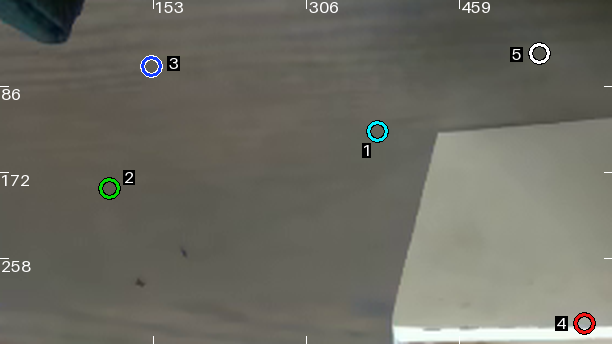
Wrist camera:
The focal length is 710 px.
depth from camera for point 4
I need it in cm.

16.9 centimetres

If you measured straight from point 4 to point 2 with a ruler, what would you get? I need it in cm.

22.6 centimetres

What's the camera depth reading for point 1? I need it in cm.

27.1 centimetres

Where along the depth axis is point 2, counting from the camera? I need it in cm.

33.0 centimetres

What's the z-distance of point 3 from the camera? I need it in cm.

28.3 centimetres

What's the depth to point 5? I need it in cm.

23.3 centimetres

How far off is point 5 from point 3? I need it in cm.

14.3 centimetres

